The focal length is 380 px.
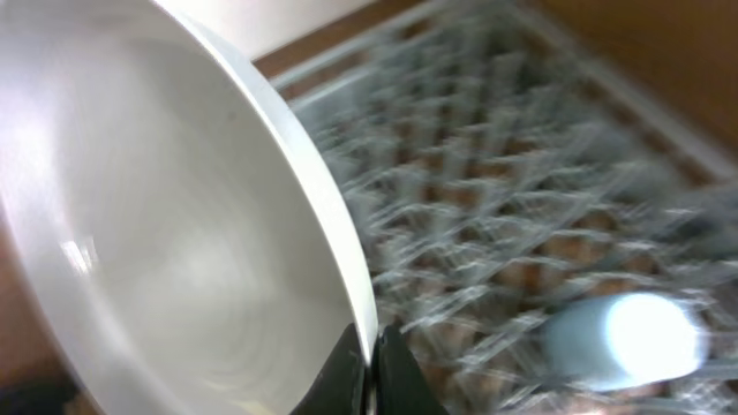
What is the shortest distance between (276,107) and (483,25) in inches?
16.80

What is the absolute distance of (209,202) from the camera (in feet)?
0.463

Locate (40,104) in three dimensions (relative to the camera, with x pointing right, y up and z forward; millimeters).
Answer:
(-127, 40, 145)

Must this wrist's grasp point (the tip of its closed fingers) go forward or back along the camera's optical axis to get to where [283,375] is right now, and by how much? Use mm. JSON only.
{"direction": "forward", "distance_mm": 46}

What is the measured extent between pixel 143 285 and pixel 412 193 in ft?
0.946

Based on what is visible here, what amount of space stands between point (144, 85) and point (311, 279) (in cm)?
9.0

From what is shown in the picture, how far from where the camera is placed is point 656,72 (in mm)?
369

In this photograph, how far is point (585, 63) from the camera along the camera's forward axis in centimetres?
38.2

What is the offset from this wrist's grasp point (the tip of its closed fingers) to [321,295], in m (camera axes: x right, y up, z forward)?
(-0.014, 0.006, 0.027)

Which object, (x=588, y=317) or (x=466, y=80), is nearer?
(x=588, y=317)

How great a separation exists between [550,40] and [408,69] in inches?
6.27

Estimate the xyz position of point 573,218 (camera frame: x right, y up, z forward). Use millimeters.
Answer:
(210, -12, 376)

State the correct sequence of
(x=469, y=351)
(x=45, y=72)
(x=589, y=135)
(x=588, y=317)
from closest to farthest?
(x=45, y=72)
(x=588, y=317)
(x=469, y=351)
(x=589, y=135)

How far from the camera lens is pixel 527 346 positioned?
13.22 inches

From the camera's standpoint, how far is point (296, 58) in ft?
1.776

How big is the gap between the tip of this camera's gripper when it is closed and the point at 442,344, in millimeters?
276

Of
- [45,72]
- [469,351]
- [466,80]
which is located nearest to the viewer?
[45,72]

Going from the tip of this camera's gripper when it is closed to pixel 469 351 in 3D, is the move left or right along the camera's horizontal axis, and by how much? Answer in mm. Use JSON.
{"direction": "right", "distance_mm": 95}

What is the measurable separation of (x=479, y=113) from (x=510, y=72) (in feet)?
0.191

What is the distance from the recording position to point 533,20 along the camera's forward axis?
39.6cm

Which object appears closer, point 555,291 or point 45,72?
point 45,72

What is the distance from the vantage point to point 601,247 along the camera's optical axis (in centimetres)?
36.3

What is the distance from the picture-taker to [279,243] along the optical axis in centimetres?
12.8

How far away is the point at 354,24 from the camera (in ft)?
1.846

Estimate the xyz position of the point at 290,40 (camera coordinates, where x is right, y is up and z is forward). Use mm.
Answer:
(-115, 250, 565)

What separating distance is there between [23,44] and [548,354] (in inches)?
15.54

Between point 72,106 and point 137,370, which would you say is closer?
point 72,106
